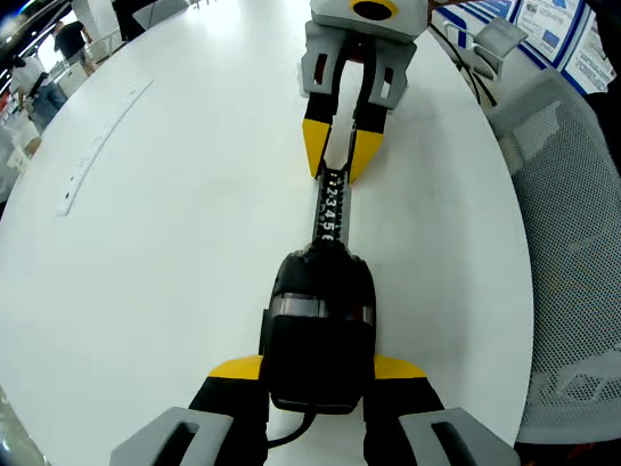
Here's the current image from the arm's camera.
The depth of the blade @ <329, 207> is 7.5 inches.
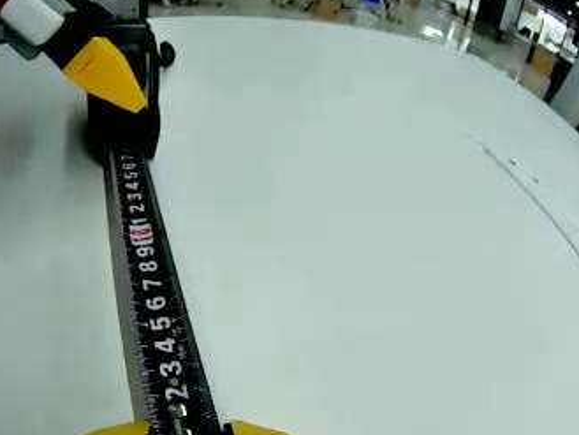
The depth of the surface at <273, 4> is 149.5 inches.
